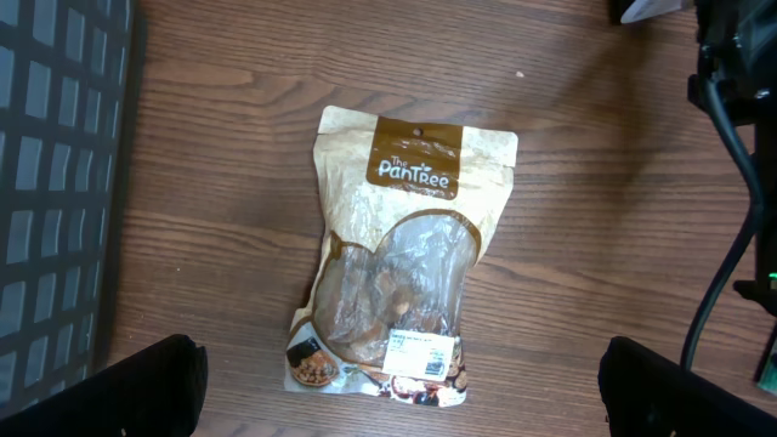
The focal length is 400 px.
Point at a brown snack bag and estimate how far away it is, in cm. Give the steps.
Position in the image: (417, 176)
Endpoints: (381, 395), (418, 124)
Apparent size = √((418 − 381)² + (395 − 124)²) = 274 px
Actual size ≈ 21.5 cm
Depth = focal length × actual size ÷ apparent size = 400 × 21.5 ÷ 274 = 31.4 cm
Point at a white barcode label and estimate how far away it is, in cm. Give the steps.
Position in the image: (419, 351)
Endpoints: (387, 351), (451, 359)
Apparent size = √((451 − 387)² + (359 − 351)²) = 64 px
Actual size ≈ 4.9 cm
Depth = focal length × actual size ÷ apparent size = 400 × 4.9 ÷ 64 = 30.6 cm
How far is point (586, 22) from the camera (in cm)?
33.6
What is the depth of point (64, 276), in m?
0.232
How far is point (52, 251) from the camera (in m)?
0.217
